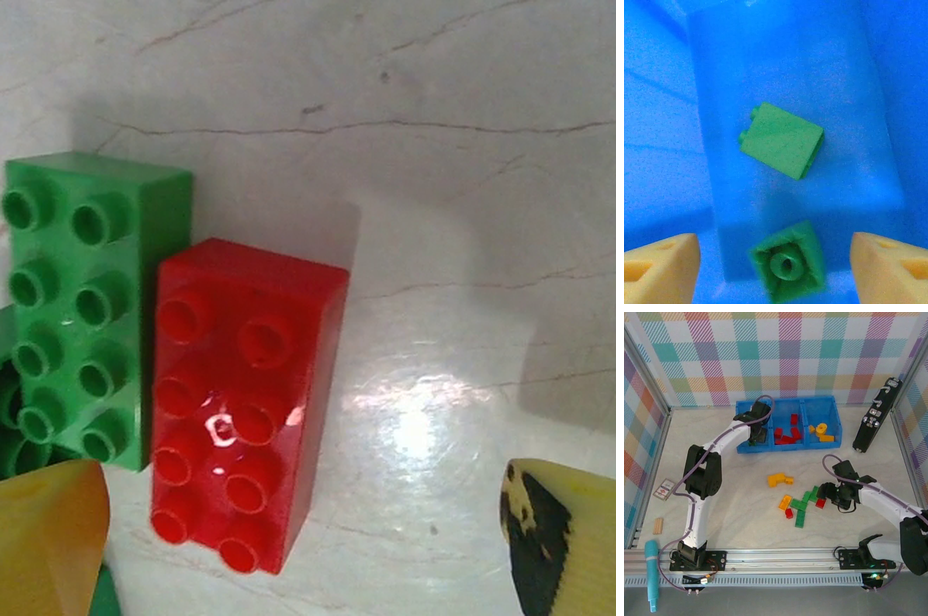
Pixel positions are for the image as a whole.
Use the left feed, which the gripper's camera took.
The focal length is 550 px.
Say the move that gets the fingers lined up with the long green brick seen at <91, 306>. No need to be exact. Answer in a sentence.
Before approaching the long green brick seen at <91, 306>, the arm must first move 4 cm to the left and 2 cm up.

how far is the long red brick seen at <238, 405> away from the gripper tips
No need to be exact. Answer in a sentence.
From the end effector fingertips to the long red brick seen at <238, 405> it is 2 cm.

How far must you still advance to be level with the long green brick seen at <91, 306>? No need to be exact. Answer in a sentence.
In the pointing direction, the distance still to close between the jaws and the long green brick seen at <91, 306> is 3 cm.

